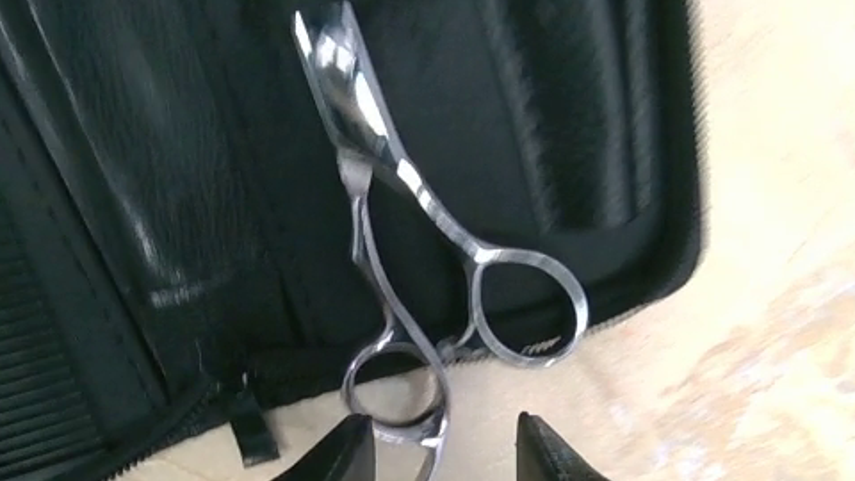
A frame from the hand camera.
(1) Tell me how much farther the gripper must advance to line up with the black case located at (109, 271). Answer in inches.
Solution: 0.6 in
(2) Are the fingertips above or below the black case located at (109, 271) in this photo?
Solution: below
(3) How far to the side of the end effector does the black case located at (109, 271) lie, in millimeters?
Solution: 65 mm left
